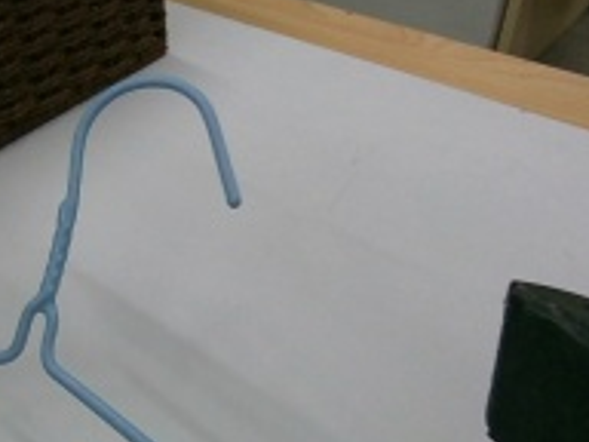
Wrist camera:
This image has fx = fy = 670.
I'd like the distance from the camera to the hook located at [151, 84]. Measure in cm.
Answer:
Close to 41 centimetres.
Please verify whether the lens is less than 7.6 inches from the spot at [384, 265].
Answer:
no
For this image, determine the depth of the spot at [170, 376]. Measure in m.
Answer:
0.26 metres, roughly.
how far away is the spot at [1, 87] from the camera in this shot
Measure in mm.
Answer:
That's 355 millimetres.
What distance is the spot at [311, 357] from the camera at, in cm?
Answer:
I'd estimate 27 centimetres.
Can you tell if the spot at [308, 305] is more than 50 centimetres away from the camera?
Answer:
no
